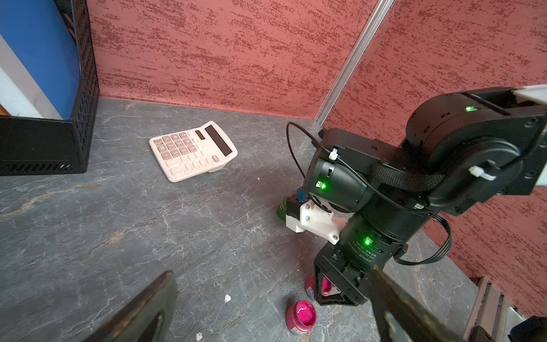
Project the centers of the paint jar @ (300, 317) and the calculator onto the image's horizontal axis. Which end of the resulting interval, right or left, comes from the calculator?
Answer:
left
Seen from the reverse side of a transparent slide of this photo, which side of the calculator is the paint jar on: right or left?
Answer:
left
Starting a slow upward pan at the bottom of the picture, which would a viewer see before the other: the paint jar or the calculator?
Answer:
the paint jar
